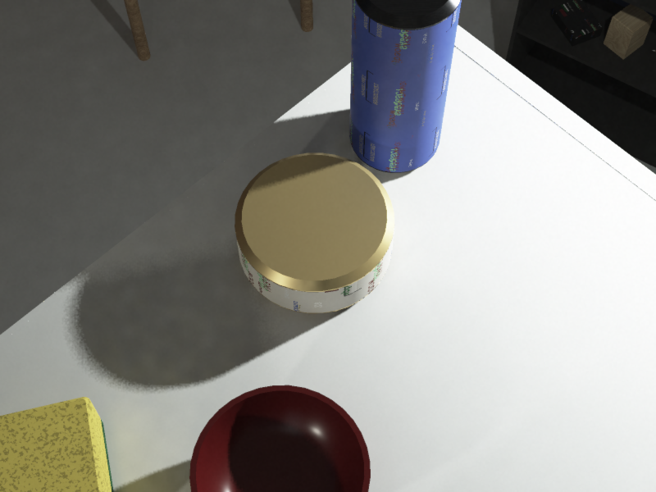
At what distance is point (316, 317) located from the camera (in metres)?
0.575

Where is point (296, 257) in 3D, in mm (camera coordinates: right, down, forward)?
(-16, 6, 553)

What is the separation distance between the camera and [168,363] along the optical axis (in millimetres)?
563

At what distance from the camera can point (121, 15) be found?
98.40 inches

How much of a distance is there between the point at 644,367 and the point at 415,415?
0.405 ft

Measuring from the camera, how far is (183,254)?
1.948ft

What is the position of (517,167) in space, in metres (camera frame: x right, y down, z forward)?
(0.110, -0.045, 0.620)

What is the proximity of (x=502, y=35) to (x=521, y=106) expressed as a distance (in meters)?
1.890

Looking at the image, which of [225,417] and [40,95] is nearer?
[225,417]

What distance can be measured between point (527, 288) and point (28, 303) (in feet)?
5.634

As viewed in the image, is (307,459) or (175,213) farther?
(175,213)

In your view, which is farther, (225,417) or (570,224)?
(570,224)

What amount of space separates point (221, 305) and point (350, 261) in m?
0.078

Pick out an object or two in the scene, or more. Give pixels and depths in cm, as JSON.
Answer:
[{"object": "can", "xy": [315, 232], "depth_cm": 56.0}]

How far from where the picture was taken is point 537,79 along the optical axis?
2393 millimetres

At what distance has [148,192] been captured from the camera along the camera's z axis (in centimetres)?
226.8

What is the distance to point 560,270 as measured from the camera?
0.588m

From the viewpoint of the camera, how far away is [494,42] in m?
2.456
